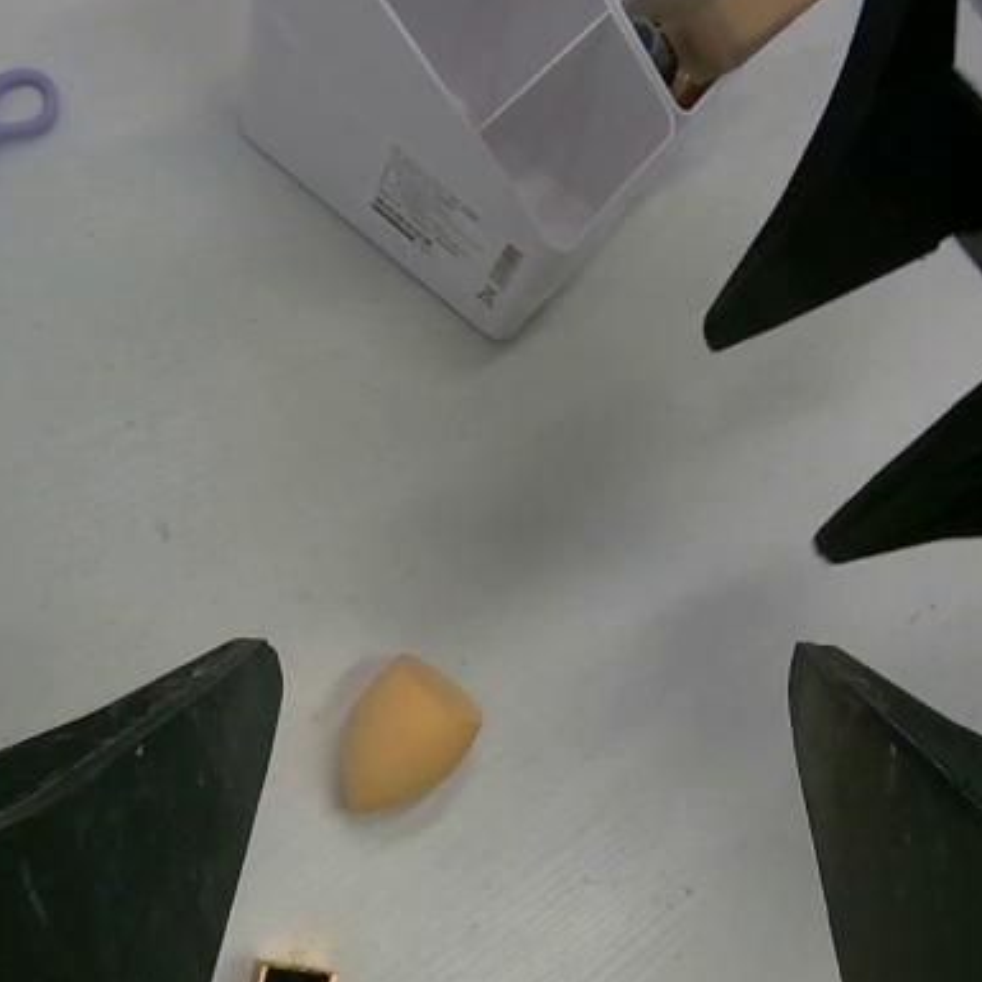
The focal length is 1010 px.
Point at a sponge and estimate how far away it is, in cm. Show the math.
Pixel: (417, 723)
Endpoints: (353, 806), (448, 680)
Size in pixels = √((448 − 353)² + (806 − 680)²) = 158 px
True size ≈ 5.2 cm
Depth = focal length × true size ÷ size in pixels = 1010 × 5.2 ÷ 158 = 33.2 cm
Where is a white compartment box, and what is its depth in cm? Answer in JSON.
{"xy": [411, 47], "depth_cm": 32.4}
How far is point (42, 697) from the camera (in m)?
0.318
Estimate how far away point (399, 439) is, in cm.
39.5
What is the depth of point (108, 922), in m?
0.097
